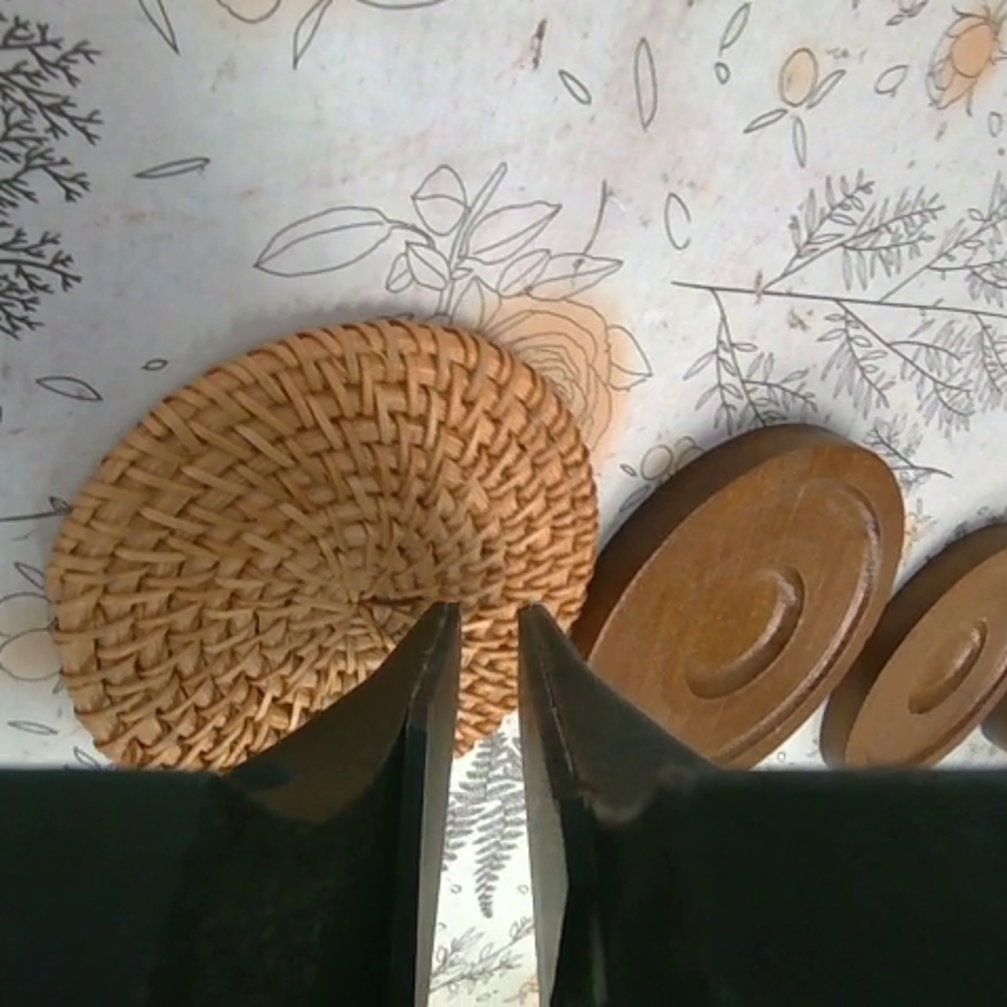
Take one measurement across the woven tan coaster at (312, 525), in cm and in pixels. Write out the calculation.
Real size ≈ 9.3 cm
Opposite edges: (51, 557), (594, 527)
Size in the image = √((594 - 51)² + (557 - 527)²) = 544 px
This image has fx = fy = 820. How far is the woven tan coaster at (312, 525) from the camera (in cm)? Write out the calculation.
Distance from the camera = focal length · real size / size in the image = 820 · 9.3 / 544 = 14.0 cm
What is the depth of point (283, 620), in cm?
13.4
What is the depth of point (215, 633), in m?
0.131
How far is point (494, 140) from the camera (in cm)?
12.2
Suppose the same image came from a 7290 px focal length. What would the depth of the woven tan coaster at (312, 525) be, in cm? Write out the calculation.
Distance from the camera = focal length · real size / size in the image = 7290 · 9.3 / 544 = 124.6 cm
